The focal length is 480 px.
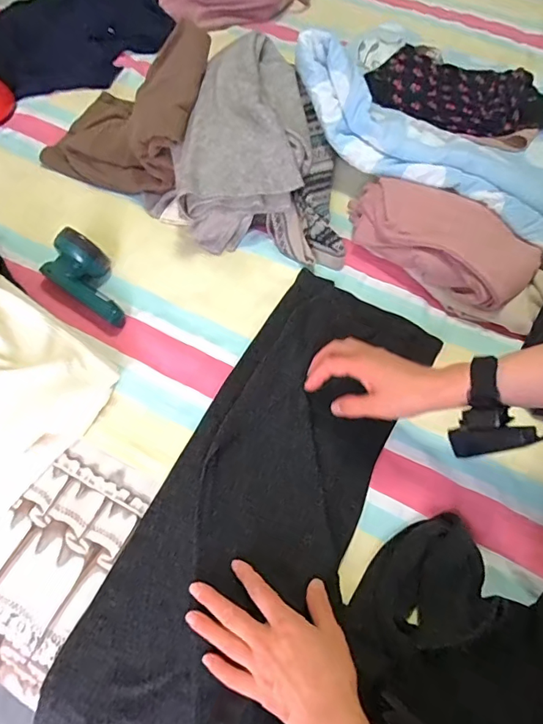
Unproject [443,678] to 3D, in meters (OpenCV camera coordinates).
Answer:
(0.142, 0.262, 0.394)

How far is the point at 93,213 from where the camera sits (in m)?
0.73

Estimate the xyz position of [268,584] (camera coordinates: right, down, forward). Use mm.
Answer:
(-3, 209, 447)

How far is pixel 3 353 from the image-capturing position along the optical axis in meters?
0.52

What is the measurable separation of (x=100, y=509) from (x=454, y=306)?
1.693ft

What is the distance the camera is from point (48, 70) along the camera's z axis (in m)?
0.97

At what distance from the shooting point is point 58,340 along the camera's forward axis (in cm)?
54.9

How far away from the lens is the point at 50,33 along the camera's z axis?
0.98 metres

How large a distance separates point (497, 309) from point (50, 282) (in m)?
0.61

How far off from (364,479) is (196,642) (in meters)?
0.23

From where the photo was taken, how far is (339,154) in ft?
2.48

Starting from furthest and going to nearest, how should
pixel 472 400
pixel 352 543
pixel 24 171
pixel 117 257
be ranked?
pixel 24 171
pixel 117 257
pixel 352 543
pixel 472 400

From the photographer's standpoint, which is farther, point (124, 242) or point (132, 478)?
point (124, 242)

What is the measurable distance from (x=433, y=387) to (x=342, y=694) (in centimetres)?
26.5

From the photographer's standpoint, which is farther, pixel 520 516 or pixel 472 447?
pixel 520 516

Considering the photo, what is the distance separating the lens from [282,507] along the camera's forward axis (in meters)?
0.51

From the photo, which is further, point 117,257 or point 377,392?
point 117,257

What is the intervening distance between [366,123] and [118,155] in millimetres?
394

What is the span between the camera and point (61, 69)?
0.97 metres

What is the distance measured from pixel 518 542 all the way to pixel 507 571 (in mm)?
34

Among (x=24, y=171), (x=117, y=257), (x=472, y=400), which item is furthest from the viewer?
(x=24, y=171)

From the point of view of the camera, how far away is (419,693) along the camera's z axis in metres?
0.40

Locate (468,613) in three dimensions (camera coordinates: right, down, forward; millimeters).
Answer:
(183, 233, 442)
